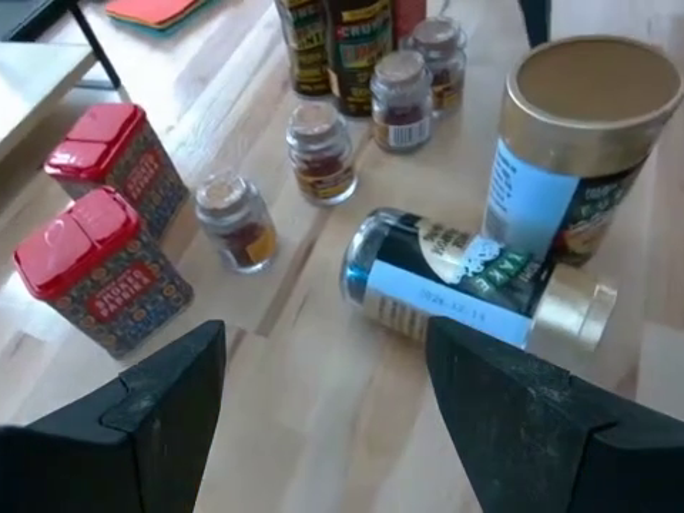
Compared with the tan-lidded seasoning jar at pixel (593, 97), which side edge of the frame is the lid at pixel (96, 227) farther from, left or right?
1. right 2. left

1

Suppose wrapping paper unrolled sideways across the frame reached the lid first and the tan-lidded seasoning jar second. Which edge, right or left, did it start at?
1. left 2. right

1

